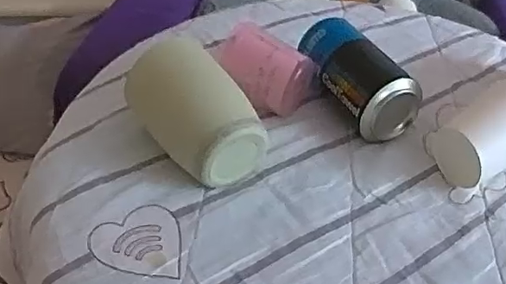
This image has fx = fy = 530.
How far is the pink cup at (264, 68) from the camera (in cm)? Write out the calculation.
True size: about 8.2 cm
Edges: (228, 37), (302, 101)
Apparent size = sqrt((302 - 228)^2 + (101 - 37)^2) = 98 px
Depth = focal length * true size / apparent size = 530 * 8.2 / 98 = 44.3 cm
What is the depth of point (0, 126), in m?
1.08
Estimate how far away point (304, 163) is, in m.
0.40
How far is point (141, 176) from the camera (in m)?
0.40
